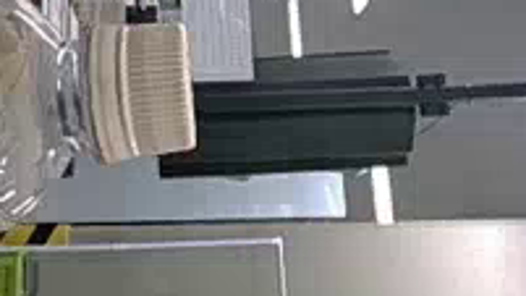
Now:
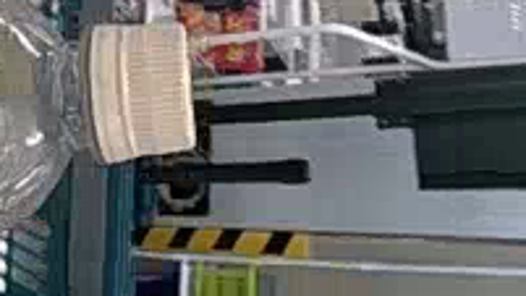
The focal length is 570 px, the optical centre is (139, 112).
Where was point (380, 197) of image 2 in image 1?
[128, 189]
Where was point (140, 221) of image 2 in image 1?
out of view
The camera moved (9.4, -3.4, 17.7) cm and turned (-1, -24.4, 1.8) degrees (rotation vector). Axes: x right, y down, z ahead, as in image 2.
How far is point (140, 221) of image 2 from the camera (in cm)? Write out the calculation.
Same point in image 1: out of view, so can't triangulate
Estimated depth ≈ 233.2 cm
